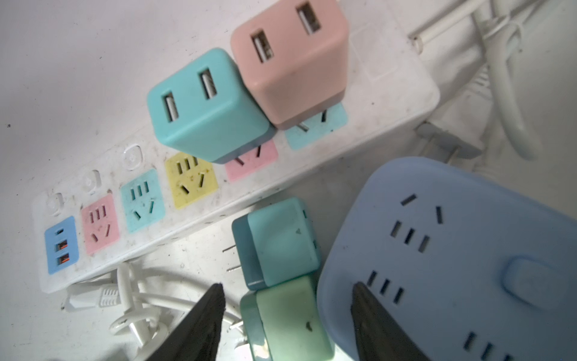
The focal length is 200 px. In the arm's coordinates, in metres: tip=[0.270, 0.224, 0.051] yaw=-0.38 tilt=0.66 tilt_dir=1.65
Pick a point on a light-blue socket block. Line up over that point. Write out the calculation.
Light-blue socket block: at (453, 250)
Spot straight below the gripper: (296, 279)
Error right in the image ≈ 0.073 m
Error up in the image ≈ 0.019 m
Image right, in the arm's axes = (cos(yaw), sin(yaw)) = (cos(-0.38), sin(-0.38)) = (0.929, -0.371)
Image up, in the arm's axes = (-sin(yaw), cos(yaw)) = (0.371, 0.929)
Move = error right * image right + error up * image up = 0.073 * (0.929, -0.371) + 0.019 * (0.371, 0.929) = (0.075, -0.009) m
Goal = tip + move = (0.270, 0.224) + (0.075, -0.009) = (0.345, 0.215) m
Distance to move = sqrt(0.075^2 + (-0.009)^2) = 0.076 m
Lined up before the move (within 0.02 m)? 0.076 >= 0.02, so no
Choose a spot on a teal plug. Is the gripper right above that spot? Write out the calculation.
Teal plug: at (281, 241)
Spot straight below the gripper: (296, 279)
Error right in the image ≈ -0.007 m
Error up in the image ≈ 0.019 m
Image right, in the arm's axes = (cos(yaw), sin(yaw)) = (cos(-0.38), sin(-0.38)) = (0.929, -0.371)
Image up, in the arm's axes = (-sin(yaw), cos(yaw)) = (0.371, 0.929)
Move = error right * image right + error up * image up = -0.007 * (0.929, -0.371) + 0.019 * (0.371, 0.929) = (0.001, 0.020) m
Goal = tip + move = (0.270, 0.224) + (0.001, 0.020) = (0.271, 0.244) m
Distance to move = sqrt(0.001^2 + 0.020^2) = 0.02002 m
Lined up (within 0.02 m)? 0.02002 >= 0.02, so no
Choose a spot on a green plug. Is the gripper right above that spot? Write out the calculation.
Green plug: at (287, 322)
Spot straight below the gripper: (296, 279)
Error right in the image ≈ -0.004 m
Error up in the image ≈ -0.021 m
Image right, in the arm's axes = (cos(yaw), sin(yaw)) = (cos(-0.38), sin(-0.38)) = (0.929, -0.371)
Image up, in the arm's axes = (-sin(yaw), cos(yaw)) = (0.371, 0.929)
Move = error right * image right + error up * image up = -0.004 * (0.929, -0.371) + (-0.021) * (0.371, 0.929) = (-0.012, -0.018) m
Goal = tip + move = (0.270, 0.224) + (-0.012, -0.018) = (0.258, 0.206) m
Distance to move = sqrt((-0.012)^2 + (-0.018)^2) = 0.022 m
Lined up (within 0.02 m)? 0.022 >= 0.02, so no
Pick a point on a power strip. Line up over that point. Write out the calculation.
Power strip: at (383, 94)
Spot straight below the gripper: (296, 279)
Error right in the image ≈ 0.049 m
Error up in the image ≈ 0.092 m
Image right, in the arm's axes = (cos(yaw), sin(yaw)) = (cos(-0.38), sin(-0.38)) = (0.929, -0.371)
Image up, in the arm's axes = (-sin(yaw), cos(yaw)) = (0.371, 0.929)
Move = error right * image right + error up * image up = 0.049 * (0.929, -0.371) + 0.092 * (0.371, 0.929) = (0.080, 0.067) m
Goal = tip + move = (0.270, 0.224) + (0.080, 0.067) = (0.350, 0.291) m
Distance to move = sqrt(0.080^2 + 0.067^2) = 0.104 m
Lined up before the move (within 0.02 m)? 0.104 >= 0.02, so no
